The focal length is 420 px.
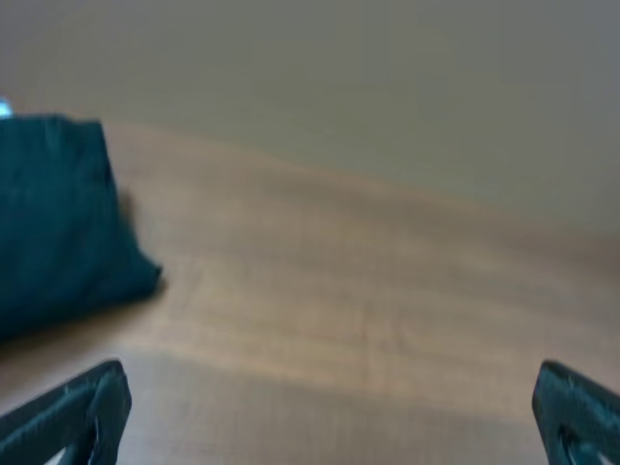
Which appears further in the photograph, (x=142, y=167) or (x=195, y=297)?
(x=142, y=167)

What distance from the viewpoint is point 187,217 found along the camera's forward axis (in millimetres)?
470

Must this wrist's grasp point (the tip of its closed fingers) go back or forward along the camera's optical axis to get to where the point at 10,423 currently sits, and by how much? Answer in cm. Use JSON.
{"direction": "back", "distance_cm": 2.7}

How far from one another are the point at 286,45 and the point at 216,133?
164mm

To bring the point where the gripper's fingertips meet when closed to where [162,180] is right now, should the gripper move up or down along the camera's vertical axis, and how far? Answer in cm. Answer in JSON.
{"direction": "up", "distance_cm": 9.7}

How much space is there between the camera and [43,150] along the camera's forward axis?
0.381 metres

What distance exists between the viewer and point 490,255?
54.3 cm

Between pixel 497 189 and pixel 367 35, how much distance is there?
12.10 inches

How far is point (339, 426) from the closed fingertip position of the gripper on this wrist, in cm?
24.0

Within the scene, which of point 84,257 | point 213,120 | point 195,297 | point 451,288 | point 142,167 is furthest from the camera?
point 213,120

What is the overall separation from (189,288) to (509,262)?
403 millimetres

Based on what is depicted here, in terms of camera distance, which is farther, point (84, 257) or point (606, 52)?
point (606, 52)

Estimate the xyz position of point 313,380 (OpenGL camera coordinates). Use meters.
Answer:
(0.003, -0.118, -0.335)

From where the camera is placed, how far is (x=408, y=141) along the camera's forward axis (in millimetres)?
603

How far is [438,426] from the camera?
32.3cm

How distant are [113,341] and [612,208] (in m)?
0.721

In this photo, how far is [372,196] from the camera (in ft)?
1.967

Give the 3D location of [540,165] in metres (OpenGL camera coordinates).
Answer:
(0.347, 0.100, -0.608)

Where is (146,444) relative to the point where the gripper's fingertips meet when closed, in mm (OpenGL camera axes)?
(-109, -102, -177)

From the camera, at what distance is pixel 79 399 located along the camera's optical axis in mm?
79

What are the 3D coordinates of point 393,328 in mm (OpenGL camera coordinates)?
(81, -93, -399)

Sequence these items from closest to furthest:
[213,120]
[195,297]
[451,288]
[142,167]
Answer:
[195,297] < [451,288] < [142,167] < [213,120]

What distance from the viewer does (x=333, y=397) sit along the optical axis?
1.072ft

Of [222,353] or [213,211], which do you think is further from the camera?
[213,211]

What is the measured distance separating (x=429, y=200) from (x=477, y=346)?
0.276 m

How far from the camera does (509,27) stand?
0.503 meters

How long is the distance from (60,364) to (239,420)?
0.434 ft
